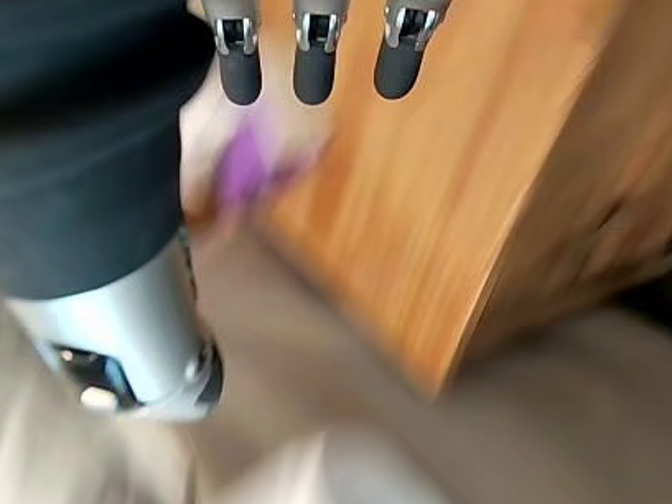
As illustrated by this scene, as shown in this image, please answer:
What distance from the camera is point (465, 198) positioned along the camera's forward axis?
39.6 cm

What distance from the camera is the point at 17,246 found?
0.234 ft

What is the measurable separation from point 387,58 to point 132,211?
10.6 centimetres

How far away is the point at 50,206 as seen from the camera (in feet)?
0.216

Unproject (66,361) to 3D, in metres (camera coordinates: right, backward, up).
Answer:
(-0.055, -0.099, -0.023)

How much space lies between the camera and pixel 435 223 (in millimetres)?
431

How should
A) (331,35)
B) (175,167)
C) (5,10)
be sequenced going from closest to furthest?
1. (5,10)
2. (175,167)
3. (331,35)

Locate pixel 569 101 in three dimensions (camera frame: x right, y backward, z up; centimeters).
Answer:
(13.6, -30.3, 8.9)

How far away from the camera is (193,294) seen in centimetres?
10.9

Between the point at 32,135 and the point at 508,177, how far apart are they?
34.2 cm

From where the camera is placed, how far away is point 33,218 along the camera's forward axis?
0.067 metres

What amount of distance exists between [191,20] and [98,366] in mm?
72

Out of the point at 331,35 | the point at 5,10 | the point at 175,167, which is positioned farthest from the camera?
the point at 331,35

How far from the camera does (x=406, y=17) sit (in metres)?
0.137

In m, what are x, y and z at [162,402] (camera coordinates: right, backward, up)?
(-0.040, -0.113, -0.034)

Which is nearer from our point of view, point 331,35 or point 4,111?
point 4,111

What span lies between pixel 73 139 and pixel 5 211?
0.056 feet

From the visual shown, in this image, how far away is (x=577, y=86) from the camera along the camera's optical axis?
0.975 ft

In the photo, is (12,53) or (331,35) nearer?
(12,53)

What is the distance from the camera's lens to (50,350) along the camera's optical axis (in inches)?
3.81

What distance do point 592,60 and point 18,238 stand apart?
1.009 feet

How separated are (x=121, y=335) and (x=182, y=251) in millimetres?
20
